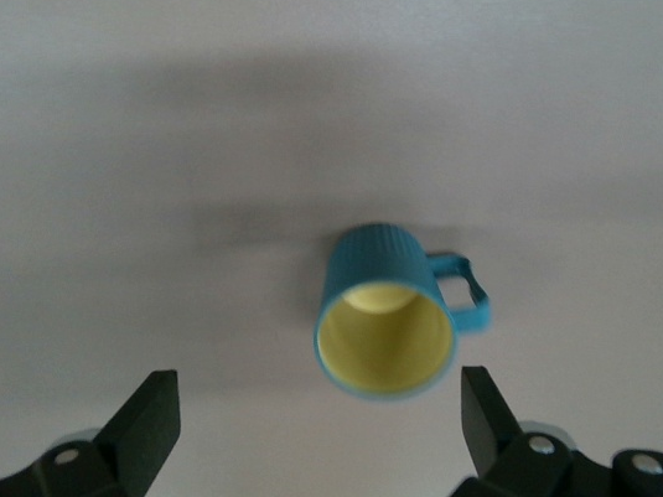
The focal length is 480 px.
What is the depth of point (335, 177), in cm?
34.6
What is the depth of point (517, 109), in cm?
32.9
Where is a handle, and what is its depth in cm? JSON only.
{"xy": [446, 264], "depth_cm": 35.9}
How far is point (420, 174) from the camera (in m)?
0.344
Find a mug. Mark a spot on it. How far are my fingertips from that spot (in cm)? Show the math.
Where the fingertips would meet: at (321, 376), depth ~ 16.4 cm
Mug: at (387, 330), depth ~ 35.2 cm
Ahead = object depth - fingertip depth = 35.2 - 16.4 = 18.8 cm
Right of the fingertips ~ 3.6 cm
Down from the fingertips ~ 3.5 cm
Distance = sqrt(ahead**2 + right**2 + down**2) = sqrt(18.8**2 + 3.6**2 + 3.5**2) = 19.5 cm
